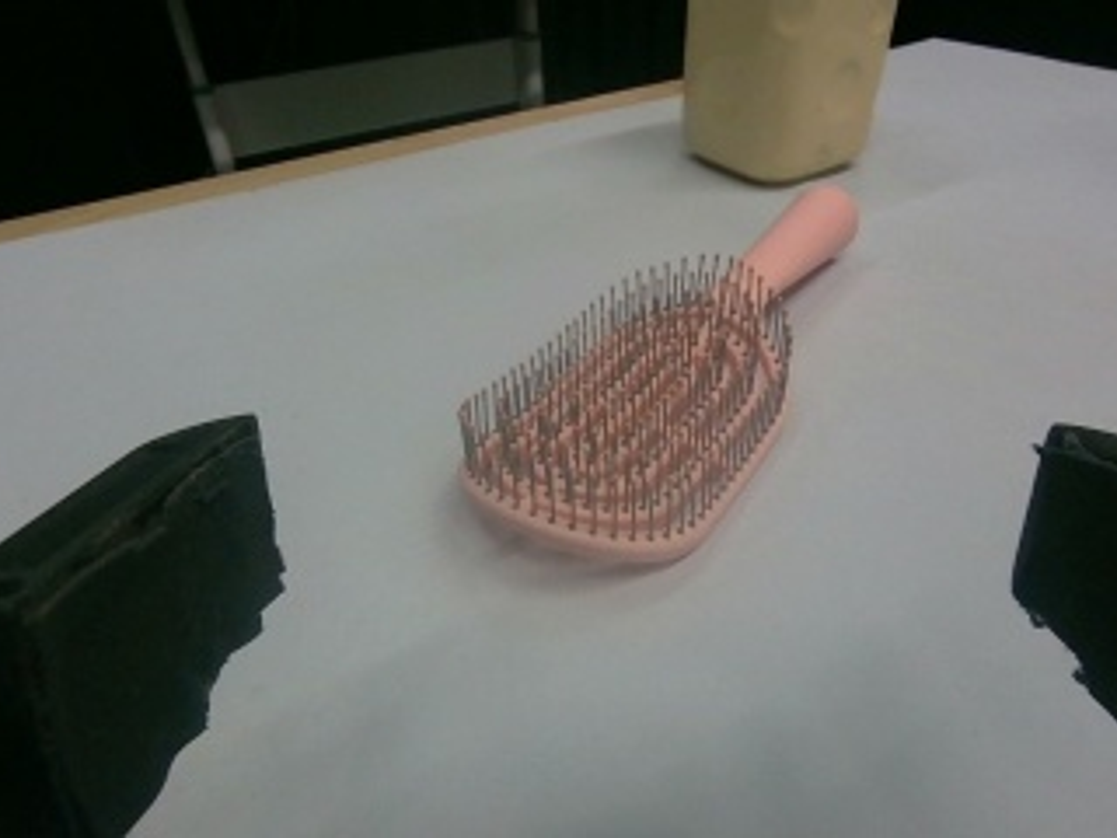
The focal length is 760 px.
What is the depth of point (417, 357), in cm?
27.8
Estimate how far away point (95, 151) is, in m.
1.485
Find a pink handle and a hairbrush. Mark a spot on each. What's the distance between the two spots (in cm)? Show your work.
Pink handle: at (815, 225), depth ≈ 30.1 cm
Hairbrush: at (619, 431), depth ≈ 21.9 cm
Gap in the image plane ≈ 11.6 cm
Depth gap = 30.1 - 21.9 = 8.2 cm
Total distance = sqrt(gap in the image plane^2 + depth gap^2) = sqrt(11.6^2 + 8.2^2) = 14.2 cm
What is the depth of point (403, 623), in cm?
18.4
